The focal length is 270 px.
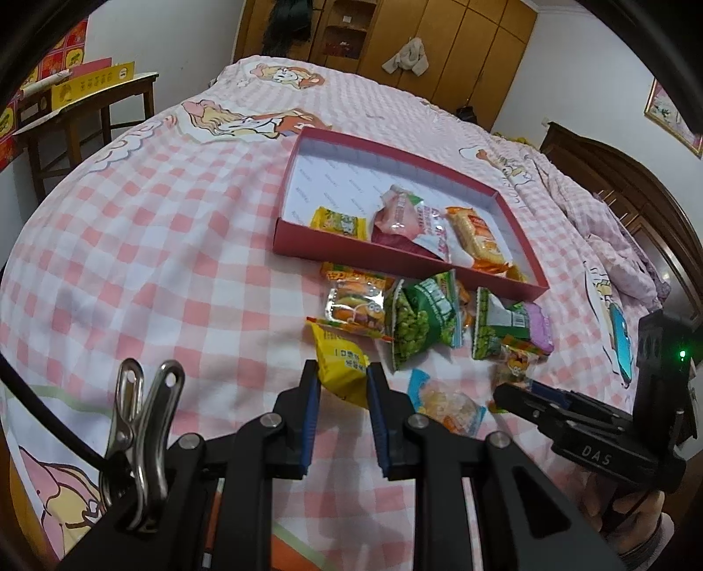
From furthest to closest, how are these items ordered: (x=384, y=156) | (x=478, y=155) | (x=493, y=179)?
(x=478, y=155) → (x=493, y=179) → (x=384, y=156)

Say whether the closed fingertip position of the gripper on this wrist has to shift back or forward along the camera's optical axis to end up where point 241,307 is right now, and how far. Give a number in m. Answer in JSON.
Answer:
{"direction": "forward", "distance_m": 0.026}

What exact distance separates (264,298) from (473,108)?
3168 millimetres

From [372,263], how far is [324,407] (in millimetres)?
108

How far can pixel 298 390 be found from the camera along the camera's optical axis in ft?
0.311

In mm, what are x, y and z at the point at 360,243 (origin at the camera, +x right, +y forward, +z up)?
(13, 176, 38)

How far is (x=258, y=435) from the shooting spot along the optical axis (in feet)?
0.228

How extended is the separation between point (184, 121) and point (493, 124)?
126.24 inches

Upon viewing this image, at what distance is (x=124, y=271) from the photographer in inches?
5.34

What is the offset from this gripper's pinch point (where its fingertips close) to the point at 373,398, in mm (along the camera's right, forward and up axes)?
(13, -34, -2)

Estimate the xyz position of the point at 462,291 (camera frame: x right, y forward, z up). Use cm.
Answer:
(9.6, 19.5, 0.7)

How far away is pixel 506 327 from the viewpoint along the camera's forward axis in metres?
0.185

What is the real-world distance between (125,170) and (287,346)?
0.231 metres

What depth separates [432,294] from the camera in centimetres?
16.9

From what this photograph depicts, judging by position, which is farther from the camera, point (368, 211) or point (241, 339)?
point (368, 211)

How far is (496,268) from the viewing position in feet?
0.762

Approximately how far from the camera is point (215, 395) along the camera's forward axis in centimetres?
12.3

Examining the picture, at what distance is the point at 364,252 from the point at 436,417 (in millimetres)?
116

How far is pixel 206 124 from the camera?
307 millimetres

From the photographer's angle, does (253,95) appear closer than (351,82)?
Yes

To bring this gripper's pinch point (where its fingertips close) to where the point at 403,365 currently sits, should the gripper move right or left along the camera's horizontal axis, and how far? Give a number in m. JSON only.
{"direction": "right", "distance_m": 0.041}

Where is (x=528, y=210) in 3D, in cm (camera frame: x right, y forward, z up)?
(39.7, 44.3, 18.9)

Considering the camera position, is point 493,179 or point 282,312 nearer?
point 282,312

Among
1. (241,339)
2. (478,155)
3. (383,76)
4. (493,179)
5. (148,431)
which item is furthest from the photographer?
(383,76)

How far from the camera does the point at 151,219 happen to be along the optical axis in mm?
163

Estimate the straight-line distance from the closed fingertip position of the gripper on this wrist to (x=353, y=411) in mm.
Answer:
29

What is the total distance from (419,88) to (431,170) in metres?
2.681
